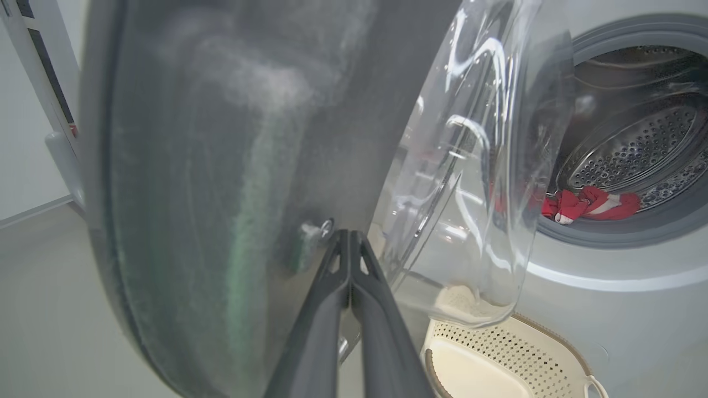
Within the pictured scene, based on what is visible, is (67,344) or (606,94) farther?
(67,344)

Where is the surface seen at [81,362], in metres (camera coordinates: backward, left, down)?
(-0.419, 0.449, 0.273)

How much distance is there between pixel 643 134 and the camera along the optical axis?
1.215 feet

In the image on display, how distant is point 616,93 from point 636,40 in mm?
76

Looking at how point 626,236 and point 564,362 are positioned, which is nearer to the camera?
point 626,236

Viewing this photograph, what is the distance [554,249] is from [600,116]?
22.5 centimetres

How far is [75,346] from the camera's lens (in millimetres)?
435

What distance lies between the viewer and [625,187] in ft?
1.341

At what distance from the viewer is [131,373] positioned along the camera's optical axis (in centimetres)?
42.4

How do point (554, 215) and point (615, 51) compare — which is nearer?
point (615, 51)

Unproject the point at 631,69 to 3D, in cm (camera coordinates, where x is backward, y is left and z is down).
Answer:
(-33.5, -36.7, -16.9)

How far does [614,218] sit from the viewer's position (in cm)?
41.5

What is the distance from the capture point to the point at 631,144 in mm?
383

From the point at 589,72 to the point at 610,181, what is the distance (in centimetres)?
18.1

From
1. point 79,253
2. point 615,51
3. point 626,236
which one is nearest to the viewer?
point 615,51

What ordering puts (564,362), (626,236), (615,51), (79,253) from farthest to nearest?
(79,253), (564,362), (626,236), (615,51)

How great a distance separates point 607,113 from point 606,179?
4.26 inches

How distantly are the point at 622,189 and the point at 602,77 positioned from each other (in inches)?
7.27

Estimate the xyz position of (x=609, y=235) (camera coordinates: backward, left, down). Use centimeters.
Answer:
(-40.4, -39.5, 5.9)

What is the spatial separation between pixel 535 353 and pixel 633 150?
39.7 cm

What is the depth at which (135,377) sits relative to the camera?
422 millimetres

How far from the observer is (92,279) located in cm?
53.1

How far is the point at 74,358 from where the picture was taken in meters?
0.421
